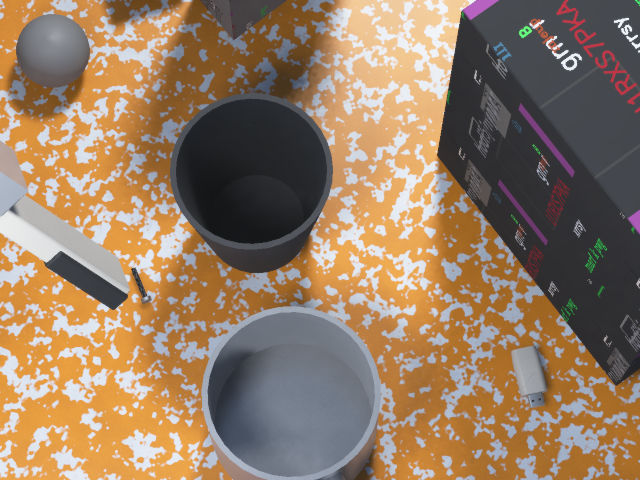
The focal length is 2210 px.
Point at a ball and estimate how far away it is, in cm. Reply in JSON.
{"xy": [52, 50], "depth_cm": 117.9}
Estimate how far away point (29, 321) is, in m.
1.18
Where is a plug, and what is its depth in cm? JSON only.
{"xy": [529, 375], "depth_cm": 116.5}
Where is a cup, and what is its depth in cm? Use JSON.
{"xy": [252, 179], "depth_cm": 119.7}
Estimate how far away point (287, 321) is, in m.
1.12
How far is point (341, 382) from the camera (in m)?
1.17
